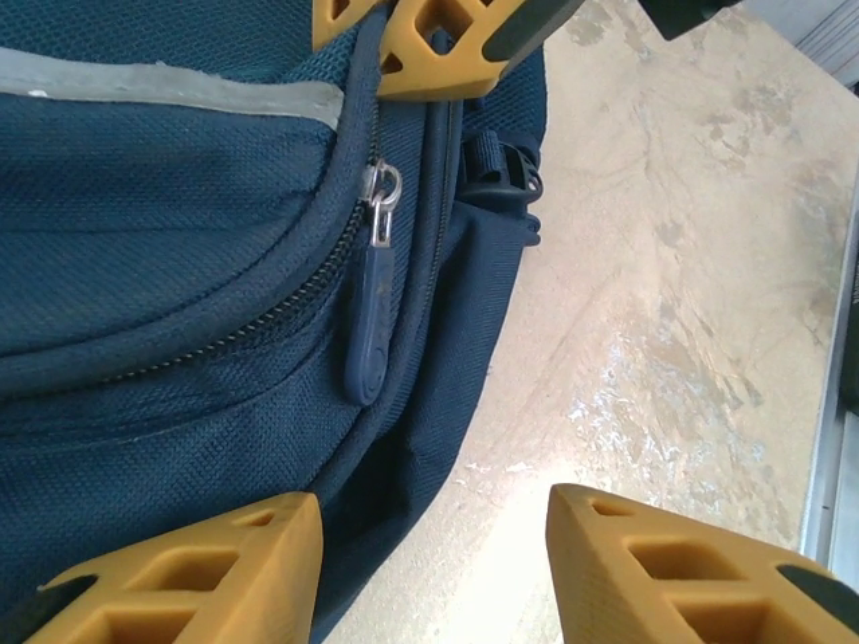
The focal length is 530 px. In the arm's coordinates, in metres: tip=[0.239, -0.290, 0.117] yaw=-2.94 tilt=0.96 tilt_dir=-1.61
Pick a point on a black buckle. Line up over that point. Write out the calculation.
Black buckle: at (499, 175)
Where the gripper would land: (379, 526)
Offset right in the image ≈ 0.039 m
Offset up in the image ≈ 0.119 m
Image right, in the arm's axes = (cos(yaw), sin(yaw)) = (cos(-2.94), sin(-2.94)) = (-0.980, -0.200)
Image up, in the arm's axes = (-sin(yaw), cos(yaw)) = (0.200, -0.980)
Move = offset right × image right + offset up × image up = 0.039 × (-0.980, -0.200) + 0.119 × (0.200, -0.980) = (-0.014, -0.124) m
Goal = tip + move = (0.239, -0.290) + (-0.014, -0.124) = (0.225, -0.414) m
Distance to move = √((-0.014)² + (-0.124)²) = 0.125 m
Lined up before the move (within 0.02 m)? 0.125 ≥ 0.02, so no
